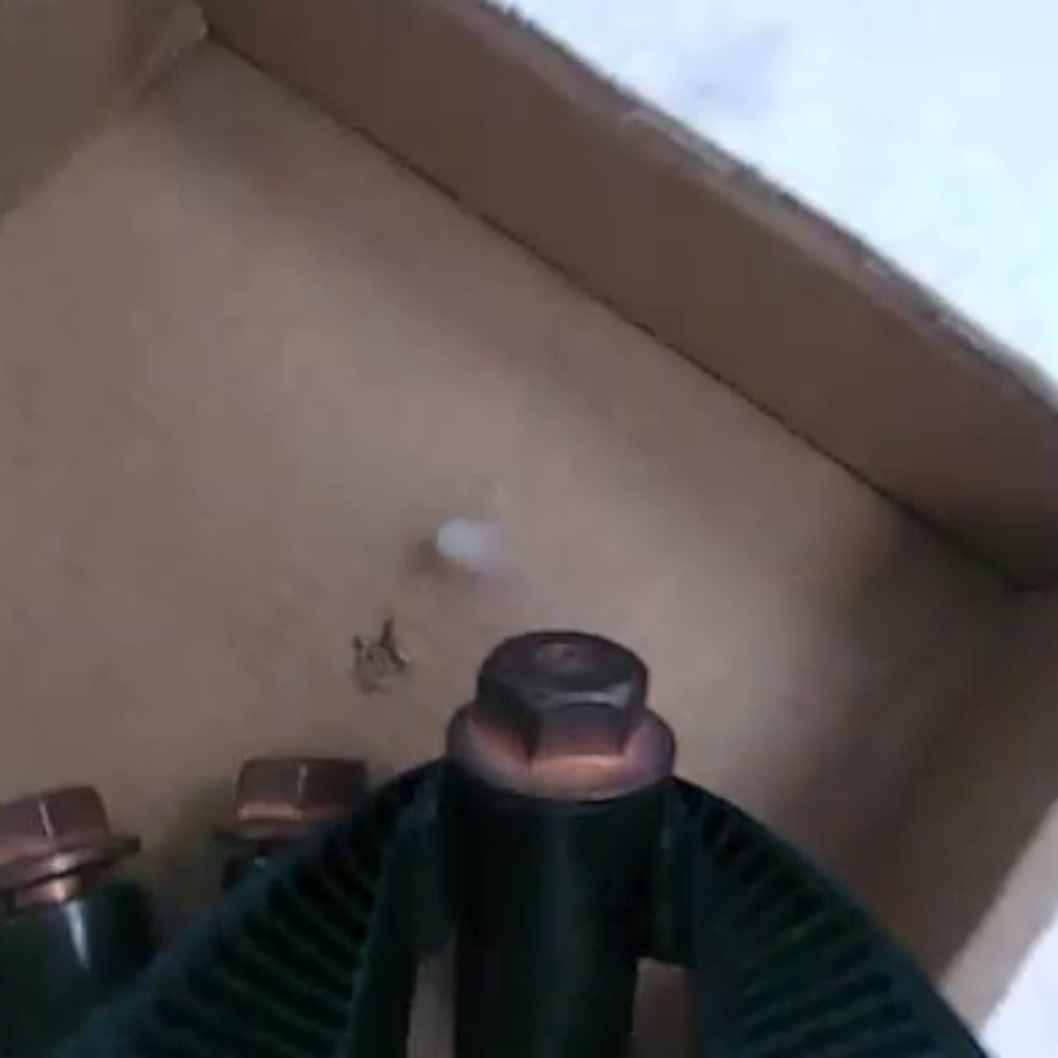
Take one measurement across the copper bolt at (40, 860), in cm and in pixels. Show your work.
Actual size: about 1.4 cm
Edge pixels: (26, 795), (49, 901)
Size in the image = sqrt((49 - 26)^2 + (901 - 795)^2) = 108 px
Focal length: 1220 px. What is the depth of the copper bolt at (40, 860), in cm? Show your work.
Distance from the camera = focal length * actual size / size in the image = 1220 * 1.4 / 108 = 15.8 cm
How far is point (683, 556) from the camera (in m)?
0.189
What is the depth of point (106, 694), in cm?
17.7
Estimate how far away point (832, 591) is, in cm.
19.0
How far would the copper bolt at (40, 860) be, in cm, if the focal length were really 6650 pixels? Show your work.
Distance from the camera = focal length * actual size / size in the image = 6650 * 1.4 / 108 = 86.2 cm
